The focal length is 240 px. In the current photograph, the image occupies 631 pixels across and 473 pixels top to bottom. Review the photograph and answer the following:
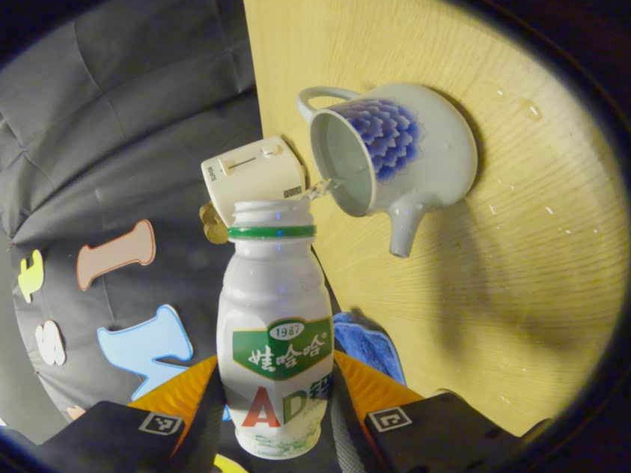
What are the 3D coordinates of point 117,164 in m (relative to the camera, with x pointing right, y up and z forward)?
(-0.571, 0.266, 0.502)

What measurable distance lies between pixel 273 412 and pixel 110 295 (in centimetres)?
66.5

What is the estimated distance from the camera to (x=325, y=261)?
57.3cm

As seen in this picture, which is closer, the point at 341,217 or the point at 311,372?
the point at 311,372

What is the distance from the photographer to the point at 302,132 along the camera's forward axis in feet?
1.100

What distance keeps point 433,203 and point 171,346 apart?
0.621 m

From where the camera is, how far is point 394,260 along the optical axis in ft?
0.877

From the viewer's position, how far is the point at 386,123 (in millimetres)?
89

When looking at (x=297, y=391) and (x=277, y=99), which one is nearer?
(x=297, y=391)

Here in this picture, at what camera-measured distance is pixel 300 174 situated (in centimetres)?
38.4

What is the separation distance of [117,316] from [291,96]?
71.4 cm

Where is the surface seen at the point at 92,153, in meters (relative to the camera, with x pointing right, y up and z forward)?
(-0.639, 0.308, 0.435)

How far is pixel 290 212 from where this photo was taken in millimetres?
90

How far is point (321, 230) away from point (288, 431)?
442 mm

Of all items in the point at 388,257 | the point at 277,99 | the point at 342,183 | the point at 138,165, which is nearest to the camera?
the point at 342,183

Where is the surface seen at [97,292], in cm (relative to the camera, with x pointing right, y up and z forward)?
(-60.9, -17.3, 44.8)

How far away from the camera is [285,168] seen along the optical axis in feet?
1.222

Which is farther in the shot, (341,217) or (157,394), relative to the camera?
(341,217)

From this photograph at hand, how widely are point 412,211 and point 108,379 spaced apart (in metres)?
0.861

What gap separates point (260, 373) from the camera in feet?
0.258

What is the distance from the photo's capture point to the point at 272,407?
0.257ft

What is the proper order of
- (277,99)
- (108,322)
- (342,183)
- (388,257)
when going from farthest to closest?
(108,322) > (277,99) > (388,257) > (342,183)
